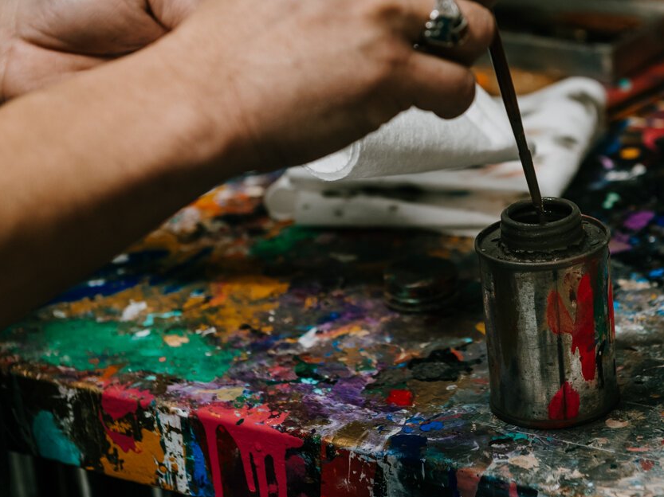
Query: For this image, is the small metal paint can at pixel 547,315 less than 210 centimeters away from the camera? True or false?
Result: True
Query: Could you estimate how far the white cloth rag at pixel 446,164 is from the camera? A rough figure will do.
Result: About 106 centimeters
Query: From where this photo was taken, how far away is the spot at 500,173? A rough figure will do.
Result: About 112 centimeters
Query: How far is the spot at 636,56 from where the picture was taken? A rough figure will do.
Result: About 130 centimeters
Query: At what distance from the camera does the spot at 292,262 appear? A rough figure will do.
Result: About 108 centimeters
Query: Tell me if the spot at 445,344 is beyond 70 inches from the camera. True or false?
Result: False
